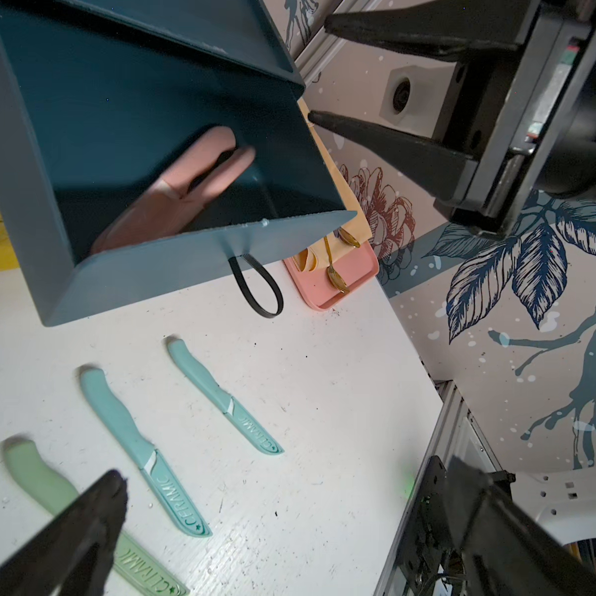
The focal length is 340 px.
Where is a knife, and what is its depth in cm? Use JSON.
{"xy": [109, 408], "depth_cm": 27.7}
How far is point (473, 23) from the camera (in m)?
0.109
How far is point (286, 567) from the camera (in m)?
0.335
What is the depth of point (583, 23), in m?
0.101
